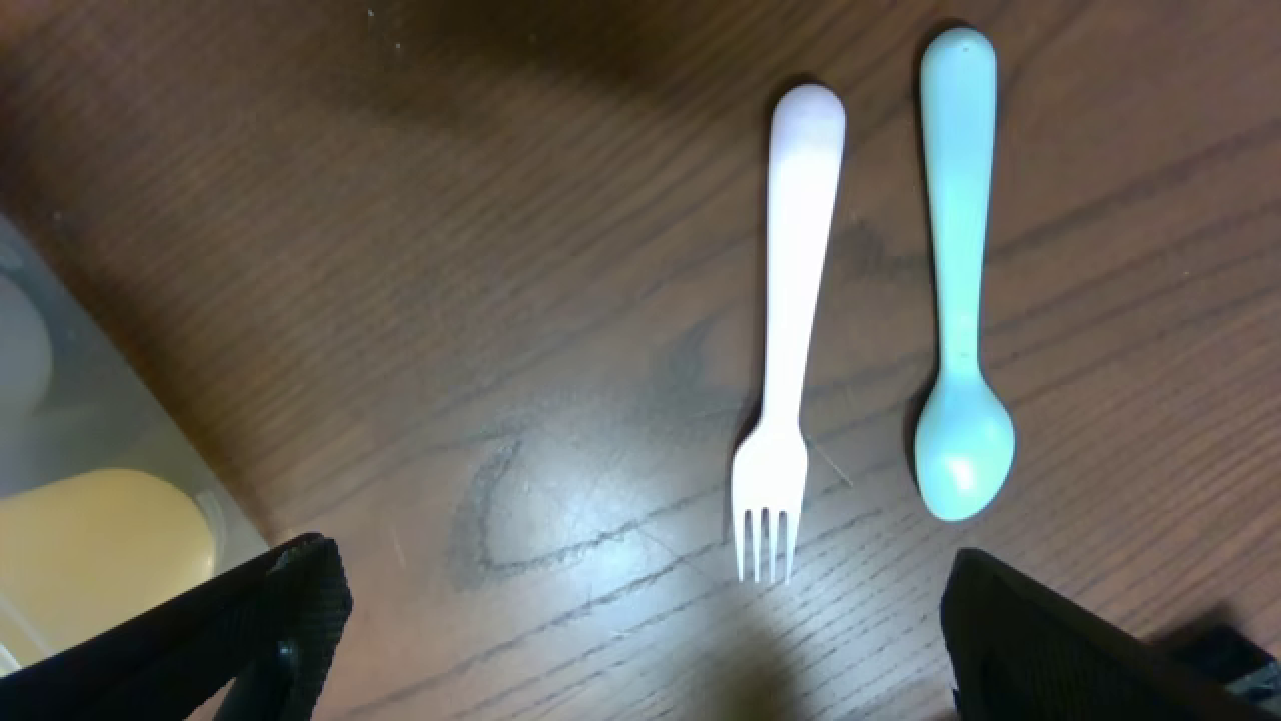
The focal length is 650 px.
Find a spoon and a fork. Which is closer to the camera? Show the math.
Spoon: pixel (963, 427), depth ≈ 21.1 cm
Fork: pixel (807, 127), depth ≈ 18.9 cm
Comparison: 18.9 < 21.1
Closer to the camera: fork
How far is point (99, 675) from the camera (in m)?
0.061
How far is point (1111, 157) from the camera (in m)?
0.199
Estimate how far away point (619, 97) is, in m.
0.194
